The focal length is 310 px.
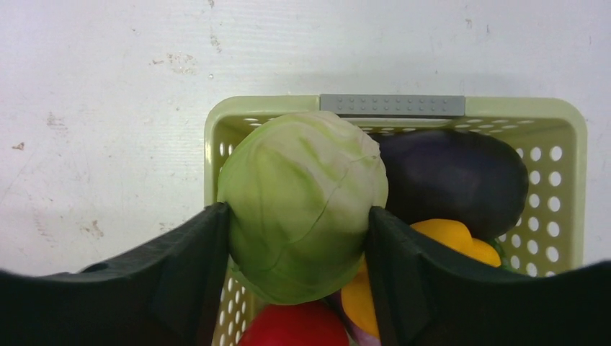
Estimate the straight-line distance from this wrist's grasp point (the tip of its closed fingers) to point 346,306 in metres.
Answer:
0.072

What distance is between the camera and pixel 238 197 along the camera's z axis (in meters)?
0.132

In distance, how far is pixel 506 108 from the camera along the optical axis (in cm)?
16.8

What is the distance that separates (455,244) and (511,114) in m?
0.079

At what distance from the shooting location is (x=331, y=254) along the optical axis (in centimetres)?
12.9

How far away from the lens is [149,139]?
26.2 cm

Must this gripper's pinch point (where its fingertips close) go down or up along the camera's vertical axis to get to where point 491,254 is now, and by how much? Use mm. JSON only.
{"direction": "down", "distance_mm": 26}

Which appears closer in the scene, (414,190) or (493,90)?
(414,190)

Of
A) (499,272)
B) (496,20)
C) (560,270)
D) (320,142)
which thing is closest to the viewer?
(499,272)

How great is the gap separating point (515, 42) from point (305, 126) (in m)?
0.219

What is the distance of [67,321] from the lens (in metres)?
0.049

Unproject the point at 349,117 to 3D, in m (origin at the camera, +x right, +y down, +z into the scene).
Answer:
(0.027, -0.032, 0.181)

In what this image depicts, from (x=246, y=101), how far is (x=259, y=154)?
5.5 cm

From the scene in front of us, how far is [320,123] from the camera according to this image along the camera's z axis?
0.140m

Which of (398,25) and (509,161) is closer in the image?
(509,161)

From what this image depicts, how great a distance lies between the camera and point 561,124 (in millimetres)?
171

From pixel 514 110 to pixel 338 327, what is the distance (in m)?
0.167

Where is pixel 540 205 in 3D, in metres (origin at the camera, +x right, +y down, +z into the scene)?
(0.147, 0.020, 0.191)

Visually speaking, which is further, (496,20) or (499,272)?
(496,20)

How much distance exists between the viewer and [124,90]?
26.2cm

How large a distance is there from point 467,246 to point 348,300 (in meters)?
0.071

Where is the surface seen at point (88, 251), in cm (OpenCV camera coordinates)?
(-18.5, 6.9, 26.8)

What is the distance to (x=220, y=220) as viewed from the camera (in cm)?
12.5

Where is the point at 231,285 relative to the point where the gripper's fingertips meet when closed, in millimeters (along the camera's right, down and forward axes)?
(-45, 58, 62)

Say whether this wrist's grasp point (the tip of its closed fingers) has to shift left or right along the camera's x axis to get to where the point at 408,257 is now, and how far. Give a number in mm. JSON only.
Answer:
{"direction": "right", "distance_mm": 32}

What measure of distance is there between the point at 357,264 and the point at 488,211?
91 millimetres

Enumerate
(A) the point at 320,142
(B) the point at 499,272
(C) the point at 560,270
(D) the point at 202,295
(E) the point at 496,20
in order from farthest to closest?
(E) the point at 496,20, (C) the point at 560,270, (A) the point at 320,142, (D) the point at 202,295, (B) the point at 499,272
